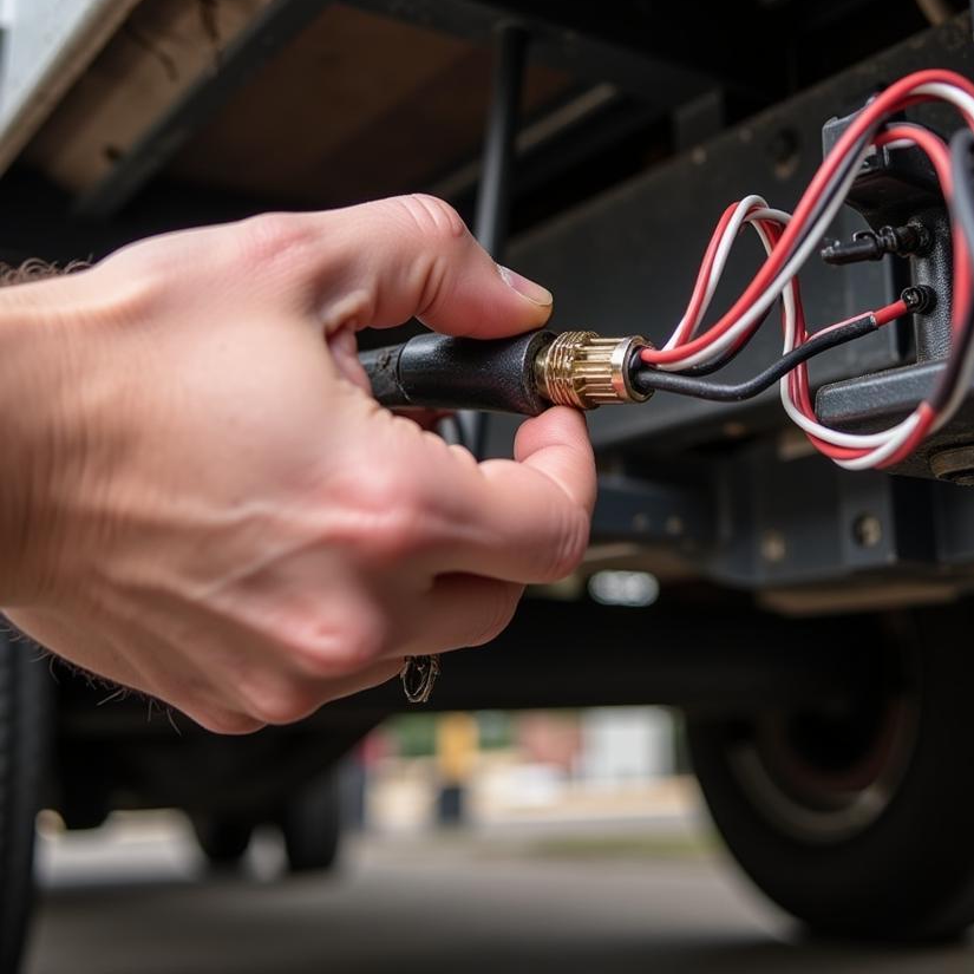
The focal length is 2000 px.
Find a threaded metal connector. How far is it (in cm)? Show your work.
Position in the image: (589, 370)
Edge pixels: (534, 372), (628, 368)
Apparent size = sqrt((628 - 534)**2 + (372 - 368)**2) = 94 px
Actual size ~ 3.5 cm
Distance from the camera = focal length * actual size / apparent size = 2000 * 3.5 / 94 = 74.5 cm
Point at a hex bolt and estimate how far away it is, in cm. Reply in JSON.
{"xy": [971, 464], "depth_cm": 69.8}
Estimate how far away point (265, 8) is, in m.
1.000
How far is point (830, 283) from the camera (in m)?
0.983
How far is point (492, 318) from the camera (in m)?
0.744
